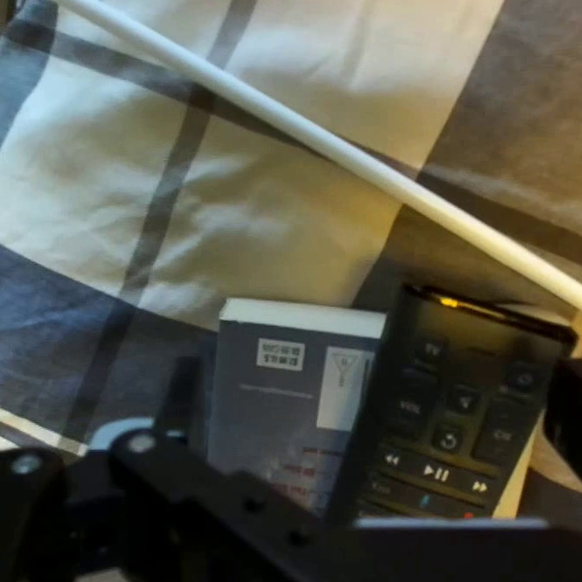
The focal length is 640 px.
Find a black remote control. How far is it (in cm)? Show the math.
Position in the image: (470, 355)
Edges: (365, 396), (525, 447)
Span in pixels = sqrt((525 - 365)^2 + (447 - 396)^2) = 168 px
Actual span: about 4.8 cm
Distance from the camera = focal length * actual span / span in pixels = 640 * 4.8 / 168 = 18.3 cm
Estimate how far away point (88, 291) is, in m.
0.239
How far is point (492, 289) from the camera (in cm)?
21.9
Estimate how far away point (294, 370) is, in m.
0.213
